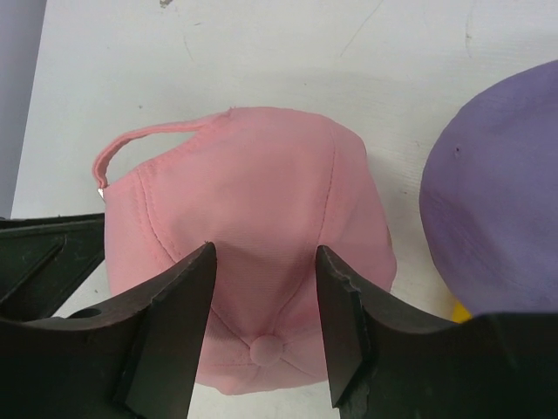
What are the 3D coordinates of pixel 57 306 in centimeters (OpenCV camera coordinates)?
(-13.1, 5.5, 20.0)

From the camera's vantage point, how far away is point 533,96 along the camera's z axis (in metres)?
0.169

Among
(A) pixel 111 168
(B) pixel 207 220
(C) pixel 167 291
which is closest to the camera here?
(C) pixel 167 291

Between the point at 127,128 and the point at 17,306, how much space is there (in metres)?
0.360

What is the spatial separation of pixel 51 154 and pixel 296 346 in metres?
0.587

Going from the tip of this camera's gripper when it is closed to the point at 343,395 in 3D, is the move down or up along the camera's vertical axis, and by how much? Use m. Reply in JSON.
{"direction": "down", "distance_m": 0.030}

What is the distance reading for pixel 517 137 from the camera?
0.162 metres

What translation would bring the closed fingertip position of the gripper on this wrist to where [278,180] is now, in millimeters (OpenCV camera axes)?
(6, -32, 8)

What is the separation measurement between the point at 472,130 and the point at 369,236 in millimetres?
83

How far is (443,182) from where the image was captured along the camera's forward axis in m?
0.197

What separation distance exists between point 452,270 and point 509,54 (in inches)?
8.71

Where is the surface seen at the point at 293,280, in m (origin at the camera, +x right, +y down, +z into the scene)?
(0.006, 0.030, 0.157)

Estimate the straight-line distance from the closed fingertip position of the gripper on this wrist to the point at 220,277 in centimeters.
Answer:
2.4

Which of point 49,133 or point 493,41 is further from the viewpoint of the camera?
point 49,133

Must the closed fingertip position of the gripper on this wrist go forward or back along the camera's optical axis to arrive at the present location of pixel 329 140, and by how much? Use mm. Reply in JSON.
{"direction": "forward", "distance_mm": 23}

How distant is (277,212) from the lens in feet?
0.507

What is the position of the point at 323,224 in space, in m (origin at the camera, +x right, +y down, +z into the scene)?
(0.021, 0.005, 0.160)

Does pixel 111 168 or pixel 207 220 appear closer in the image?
pixel 207 220

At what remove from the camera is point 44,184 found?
1.899ft

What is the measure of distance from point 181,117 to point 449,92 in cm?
32.0

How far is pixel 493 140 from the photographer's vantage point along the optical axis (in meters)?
0.171

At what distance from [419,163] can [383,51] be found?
0.394ft

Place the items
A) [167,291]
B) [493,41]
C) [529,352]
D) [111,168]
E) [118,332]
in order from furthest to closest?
[111,168] > [493,41] > [167,291] > [118,332] > [529,352]

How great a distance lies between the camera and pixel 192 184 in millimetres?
153

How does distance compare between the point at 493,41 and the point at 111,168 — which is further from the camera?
the point at 111,168

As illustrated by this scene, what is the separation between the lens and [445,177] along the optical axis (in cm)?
19.6

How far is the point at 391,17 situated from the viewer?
1.116 feet
